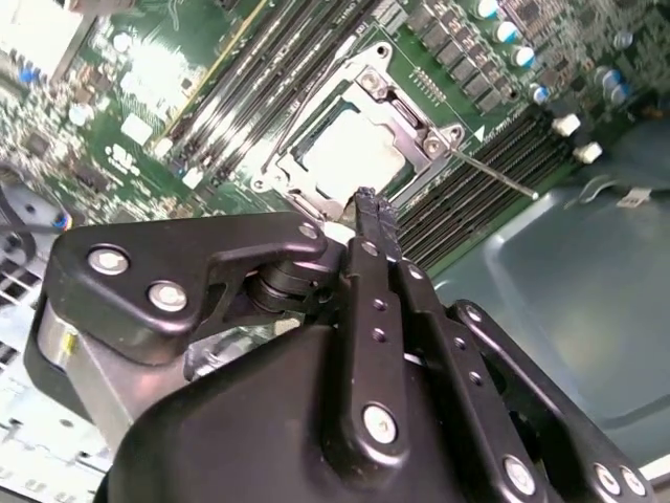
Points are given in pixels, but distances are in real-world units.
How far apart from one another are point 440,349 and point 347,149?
0.145 metres

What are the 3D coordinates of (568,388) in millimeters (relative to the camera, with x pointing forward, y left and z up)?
(157, -90, -53)

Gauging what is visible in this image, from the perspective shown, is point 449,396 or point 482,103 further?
point 482,103

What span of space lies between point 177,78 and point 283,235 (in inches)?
5.72

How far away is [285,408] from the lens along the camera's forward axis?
2.60 inches

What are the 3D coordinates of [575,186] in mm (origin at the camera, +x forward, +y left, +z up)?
(222, -130, 34)

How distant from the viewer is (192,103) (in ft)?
0.680

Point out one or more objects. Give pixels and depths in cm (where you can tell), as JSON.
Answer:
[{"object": "cpu", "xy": [352, 157], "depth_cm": 21.6}, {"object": "cover", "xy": [405, 131], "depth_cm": 21.0}, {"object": "thin locking lever", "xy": [497, 176]}]

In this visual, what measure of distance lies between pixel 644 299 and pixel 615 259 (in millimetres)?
25

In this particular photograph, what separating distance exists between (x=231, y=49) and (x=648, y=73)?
0.661ft

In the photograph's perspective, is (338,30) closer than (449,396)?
No

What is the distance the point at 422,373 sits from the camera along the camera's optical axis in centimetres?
8.9

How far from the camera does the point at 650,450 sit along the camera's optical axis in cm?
12.0

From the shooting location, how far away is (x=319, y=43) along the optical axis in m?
0.194

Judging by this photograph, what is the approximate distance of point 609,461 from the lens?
82 millimetres

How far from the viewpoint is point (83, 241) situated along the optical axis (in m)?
0.071

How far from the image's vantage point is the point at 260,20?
18.9 cm

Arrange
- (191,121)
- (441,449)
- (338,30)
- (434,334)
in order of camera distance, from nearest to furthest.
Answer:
(441,449) < (434,334) < (338,30) < (191,121)
